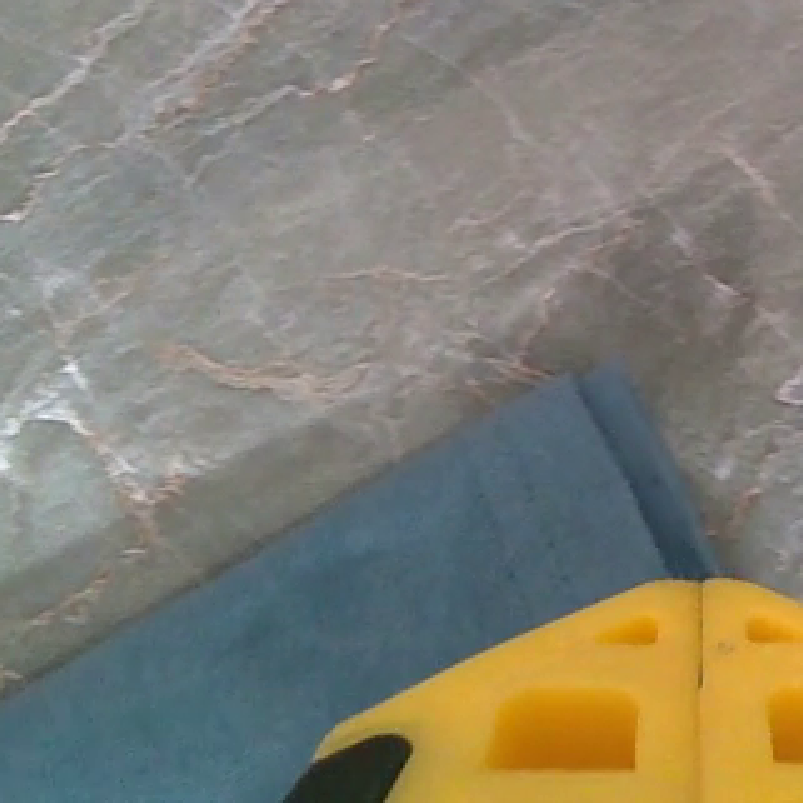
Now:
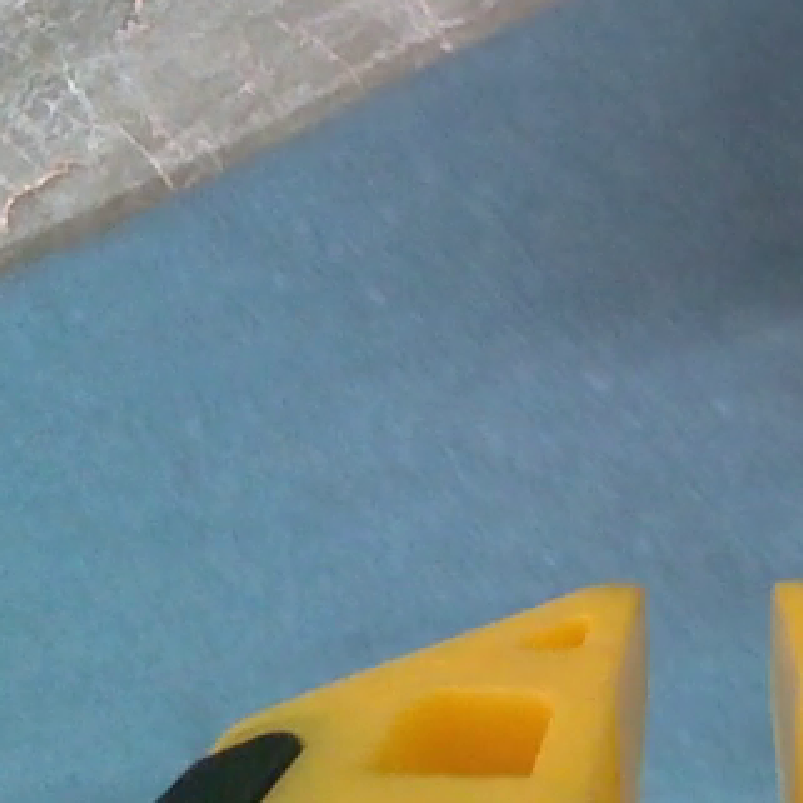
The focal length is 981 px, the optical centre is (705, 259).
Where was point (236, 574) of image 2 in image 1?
out of view
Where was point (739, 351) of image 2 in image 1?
out of view
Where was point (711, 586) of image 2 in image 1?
out of view
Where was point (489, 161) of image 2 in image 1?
out of view
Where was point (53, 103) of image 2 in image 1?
out of view
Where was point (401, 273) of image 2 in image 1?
out of view
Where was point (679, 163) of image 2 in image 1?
hidden
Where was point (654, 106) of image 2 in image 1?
hidden
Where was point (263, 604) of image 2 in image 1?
out of view
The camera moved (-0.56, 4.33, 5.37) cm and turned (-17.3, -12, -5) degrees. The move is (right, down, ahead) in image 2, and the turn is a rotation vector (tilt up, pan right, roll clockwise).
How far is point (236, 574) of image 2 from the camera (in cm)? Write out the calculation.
Match in image 1: out of view, so can't triangulate
Depth by eye ≈ 15.1 cm
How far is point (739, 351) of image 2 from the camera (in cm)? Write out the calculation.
Match in image 1: out of view, so can't triangulate
Depth by eye ≈ 12.5 cm
